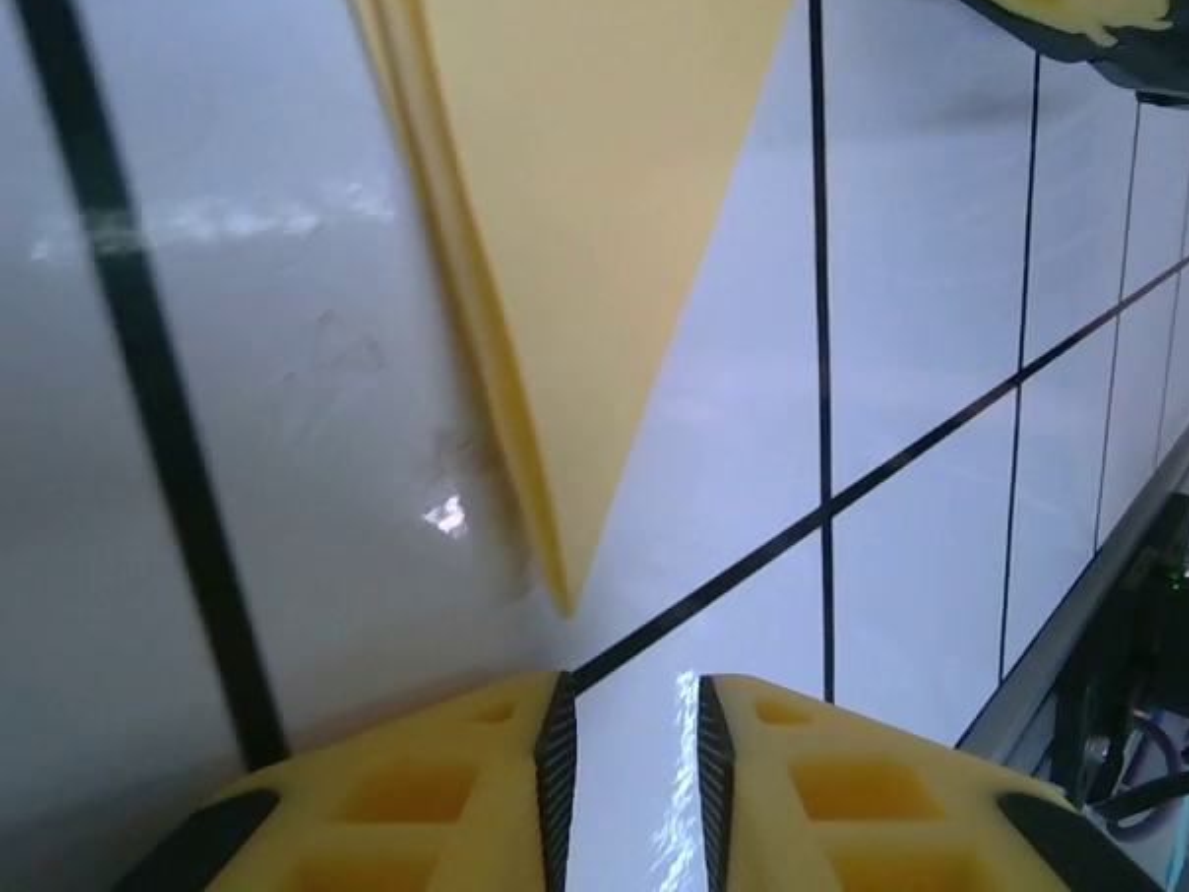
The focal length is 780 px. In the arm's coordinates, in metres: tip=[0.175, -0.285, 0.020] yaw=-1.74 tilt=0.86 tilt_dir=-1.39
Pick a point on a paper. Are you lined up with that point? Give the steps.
Paper: pixel (571, 89)
Spot straight below the gripper: (570, 673)
Error right in the image ≈ 0.001 m
Error up in the image ≈ 0.071 m
Image right, in the arm's axes = (cos(yaw), sin(yaw)) = (cos(-1.74), sin(-1.74)) = (-0.168, -0.986)
Image up, in the arm's axes = (-sin(yaw), cos(yaw)) = (0.986, -0.168)
Move = error right × image right + error up × image up = 0.001 × (-0.168, -0.986) + 0.071 × (0.986, -0.168) = (0.070, -0.013) m
New position = tip + move = (0.175, -0.285) + (0.070, -0.013) = (0.245, -0.298) m
Length of the move = √(0.070² + (-0.013)²) = 0.071 m
Lined up (within 0.02 m)? 0.071 ≥ 0.02, so no
